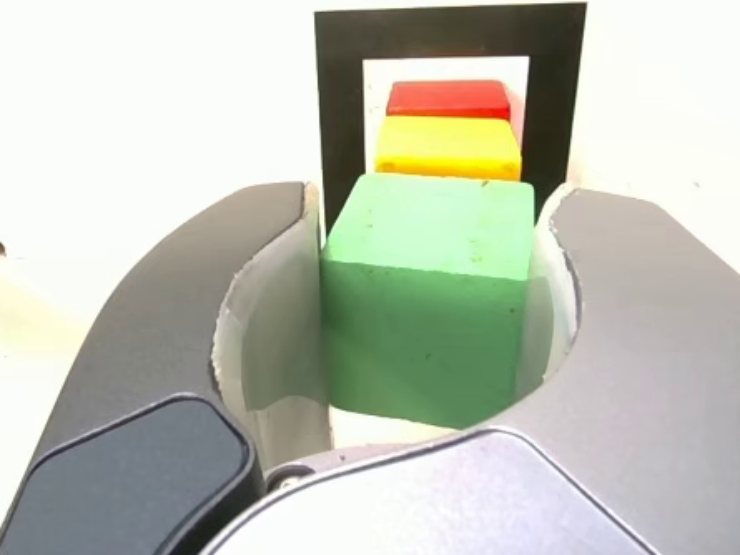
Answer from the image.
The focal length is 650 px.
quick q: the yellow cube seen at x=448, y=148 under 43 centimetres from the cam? yes
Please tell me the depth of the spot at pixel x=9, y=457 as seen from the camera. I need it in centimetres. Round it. 38 centimetres
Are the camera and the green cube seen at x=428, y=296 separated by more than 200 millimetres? no
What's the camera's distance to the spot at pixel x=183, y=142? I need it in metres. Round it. 0.27 metres
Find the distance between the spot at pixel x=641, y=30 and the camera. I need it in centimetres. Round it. 23 centimetres
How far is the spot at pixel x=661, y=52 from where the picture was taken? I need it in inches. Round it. 9 inches
